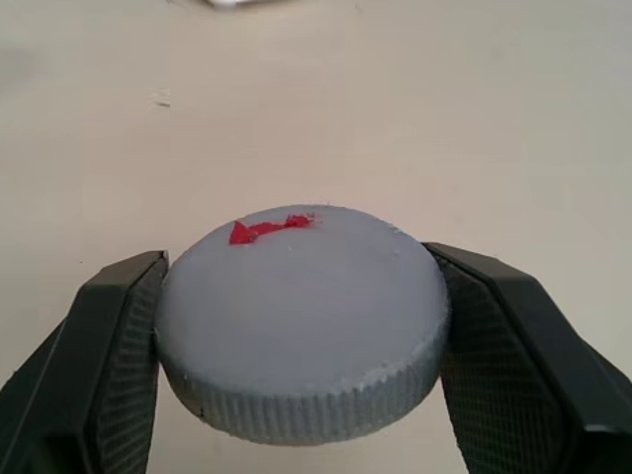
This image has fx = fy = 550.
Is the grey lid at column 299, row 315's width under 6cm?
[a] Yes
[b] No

a

